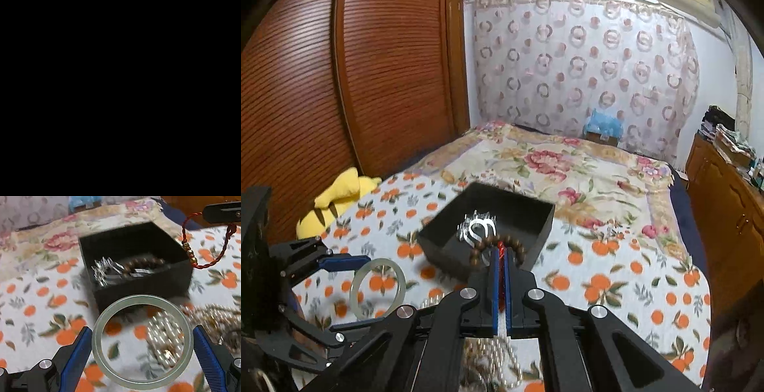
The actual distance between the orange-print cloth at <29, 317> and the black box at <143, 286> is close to 17.1 cm.
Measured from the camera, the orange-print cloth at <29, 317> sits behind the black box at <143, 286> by 3.7 cm.
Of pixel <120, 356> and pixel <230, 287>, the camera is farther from pixel <230, 287>.
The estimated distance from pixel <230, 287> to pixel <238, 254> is 11.2 cm.
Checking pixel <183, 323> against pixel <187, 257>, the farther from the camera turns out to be pixel <187, 257>.
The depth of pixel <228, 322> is 18.9 cm.
